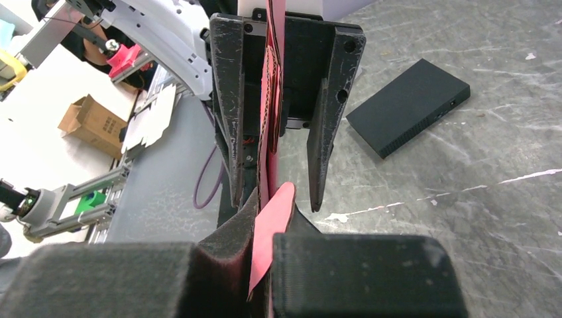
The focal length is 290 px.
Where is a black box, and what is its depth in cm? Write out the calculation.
Location: (426, 92)
Opposite edges: (364, 138), (450, 74)
Span in pixels = √((450 − 364)² + (138 − 74)²) = 107 px
Physical span ≈ 16.0 cm
Depth = focal length × physical span ÷ span in pixels = 290 × 16.0 ÷ 107 = 43.4 cm
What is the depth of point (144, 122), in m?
0.923
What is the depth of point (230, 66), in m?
0.188
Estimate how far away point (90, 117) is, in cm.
244.5
